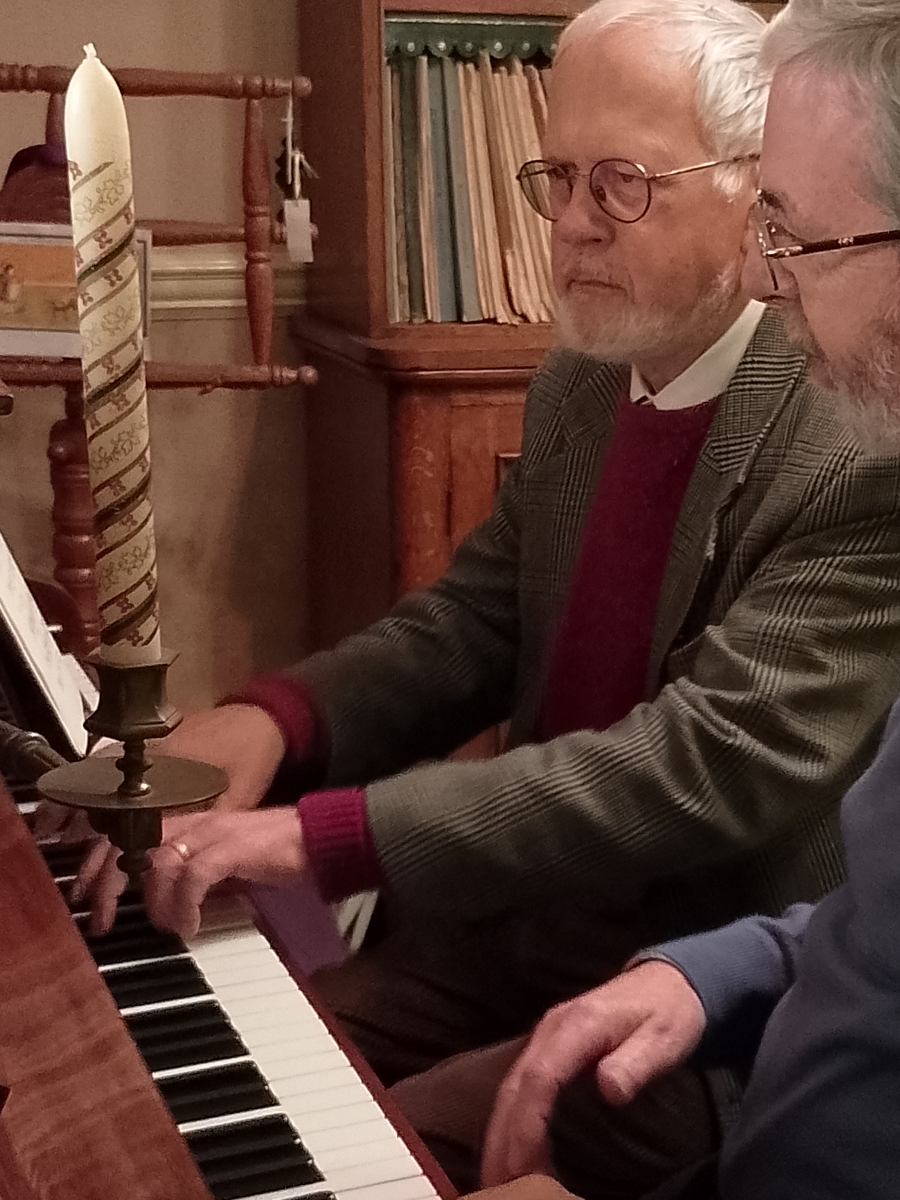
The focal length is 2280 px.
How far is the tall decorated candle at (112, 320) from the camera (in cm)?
71.2
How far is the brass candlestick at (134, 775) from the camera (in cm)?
83.6
